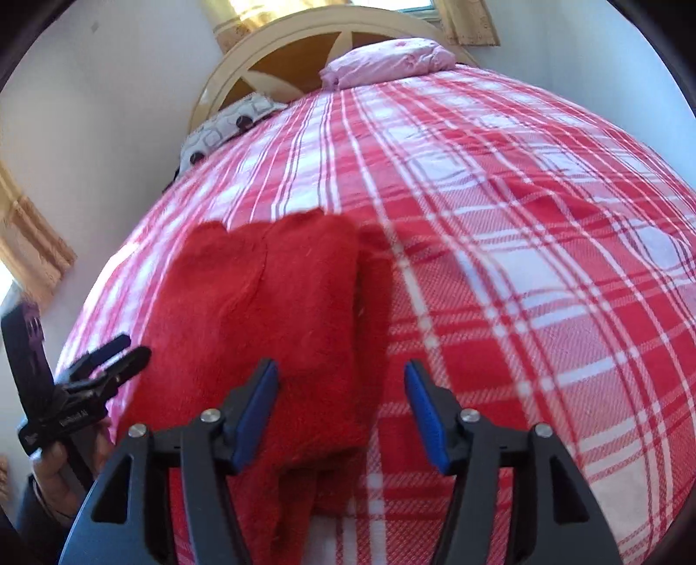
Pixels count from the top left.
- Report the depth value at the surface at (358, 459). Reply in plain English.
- The surface at (358, 459) sits 114 millimeters from the camera.
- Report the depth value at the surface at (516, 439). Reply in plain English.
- The surface at (516, 439) sits 63 millimeters from the camera.
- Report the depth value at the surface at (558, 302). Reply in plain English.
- The surface at (558, 302) sits 123 millimeters from the camera.
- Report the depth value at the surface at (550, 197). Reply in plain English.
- The surface at (550, 197) sits 177 millimeters from the camera.
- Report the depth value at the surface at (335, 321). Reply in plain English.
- The surface at (335, 321) sits 148 millimeters from the camera.
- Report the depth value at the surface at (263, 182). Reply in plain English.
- The surface at (263, 182) sits 416 millimeters from the camera.
